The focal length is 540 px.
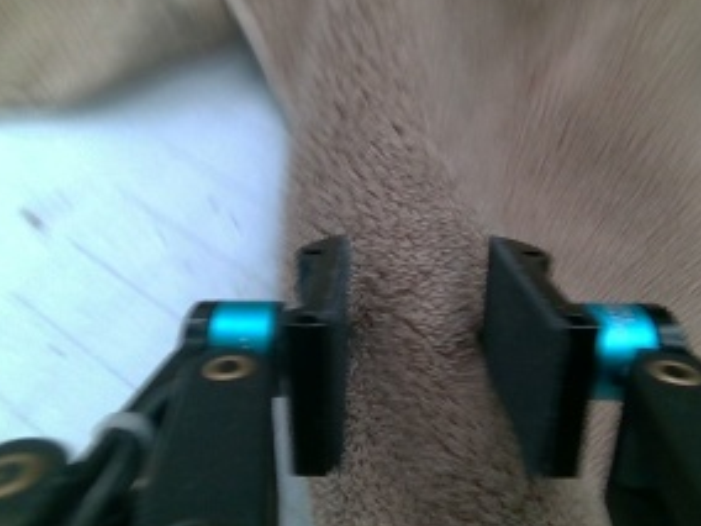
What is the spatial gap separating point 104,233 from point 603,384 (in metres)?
0.124

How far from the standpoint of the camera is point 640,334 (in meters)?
0.077

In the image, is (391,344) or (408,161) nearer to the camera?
(391,344)

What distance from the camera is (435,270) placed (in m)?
0.118

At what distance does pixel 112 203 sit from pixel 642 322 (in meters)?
0.131

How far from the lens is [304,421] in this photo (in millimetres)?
77

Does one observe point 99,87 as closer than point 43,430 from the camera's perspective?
No

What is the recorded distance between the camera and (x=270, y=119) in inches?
6.23

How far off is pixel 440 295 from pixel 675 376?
0.051 m

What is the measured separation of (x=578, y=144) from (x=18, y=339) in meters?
0.160

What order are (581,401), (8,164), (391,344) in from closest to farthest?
1. (581,401)
2. (391,344)
3. (8,164)

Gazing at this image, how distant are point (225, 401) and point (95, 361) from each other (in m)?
0.077

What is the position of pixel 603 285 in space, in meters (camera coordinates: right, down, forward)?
(0.063, 0.005, 0.130)

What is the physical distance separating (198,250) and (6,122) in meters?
0.079

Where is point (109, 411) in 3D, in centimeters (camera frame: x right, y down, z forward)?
(-5.4, 3.3, 12.1)

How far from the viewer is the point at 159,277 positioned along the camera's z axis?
13.7 cm

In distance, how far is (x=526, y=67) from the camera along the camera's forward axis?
0.558ft

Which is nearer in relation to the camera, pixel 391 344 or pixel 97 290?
pixel 391 344

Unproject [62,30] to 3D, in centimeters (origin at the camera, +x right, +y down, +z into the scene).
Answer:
(-9.0, -7.3, 16.8)

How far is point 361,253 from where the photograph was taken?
0.121 meters

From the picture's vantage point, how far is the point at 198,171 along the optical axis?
0.152 metres

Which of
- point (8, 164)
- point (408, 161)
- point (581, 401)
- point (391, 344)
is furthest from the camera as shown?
point (8, 164)

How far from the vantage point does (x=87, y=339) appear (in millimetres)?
129
